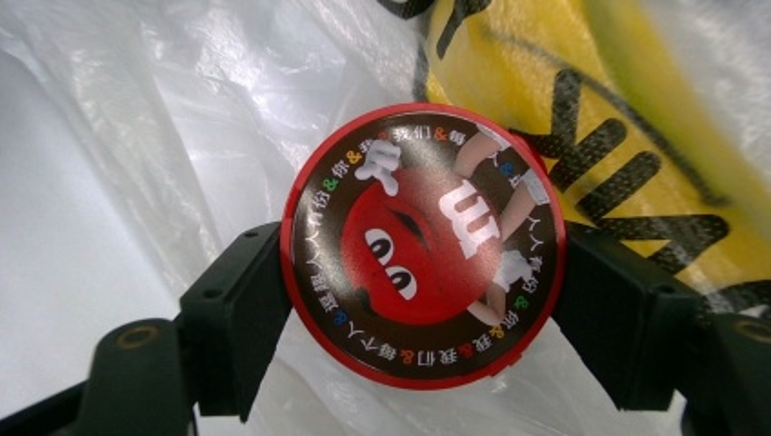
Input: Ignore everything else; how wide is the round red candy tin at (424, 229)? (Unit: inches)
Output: 2.3 inches
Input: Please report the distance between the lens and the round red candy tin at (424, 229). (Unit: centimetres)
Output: 8.1 centimetres
